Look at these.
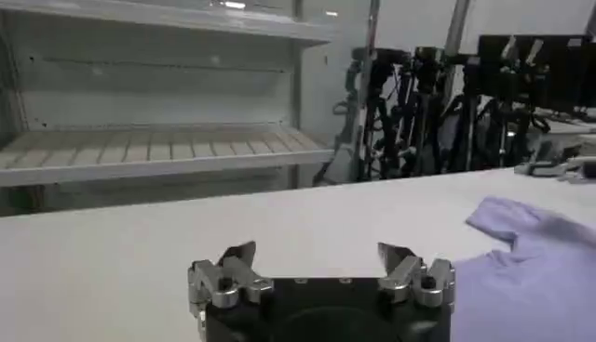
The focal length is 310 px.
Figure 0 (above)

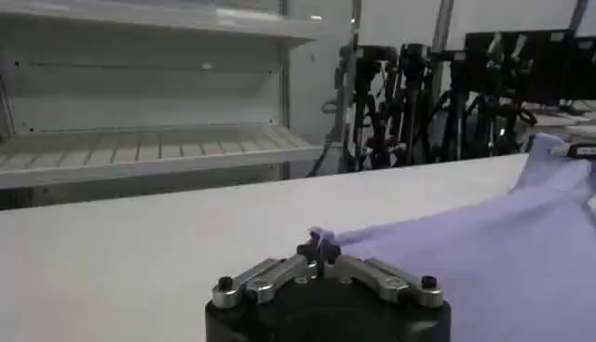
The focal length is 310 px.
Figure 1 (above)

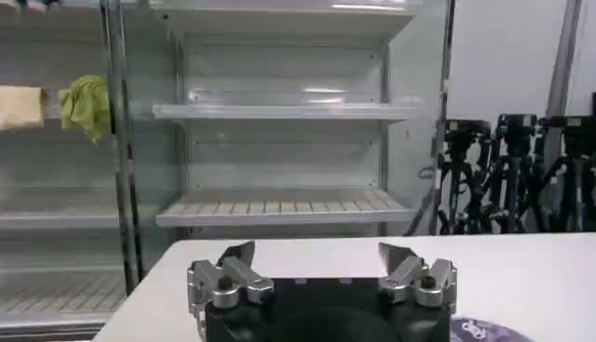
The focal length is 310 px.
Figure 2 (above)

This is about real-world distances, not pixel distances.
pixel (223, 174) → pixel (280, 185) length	262 millimetres
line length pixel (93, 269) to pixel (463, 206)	1614 millimetres
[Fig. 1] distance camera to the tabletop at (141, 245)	349 millimetres
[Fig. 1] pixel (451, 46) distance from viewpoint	1875 millimetres
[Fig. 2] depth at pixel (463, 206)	1234 millimetres
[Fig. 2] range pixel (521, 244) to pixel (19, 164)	1827 millimetres
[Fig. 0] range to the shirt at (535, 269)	377 millimetres
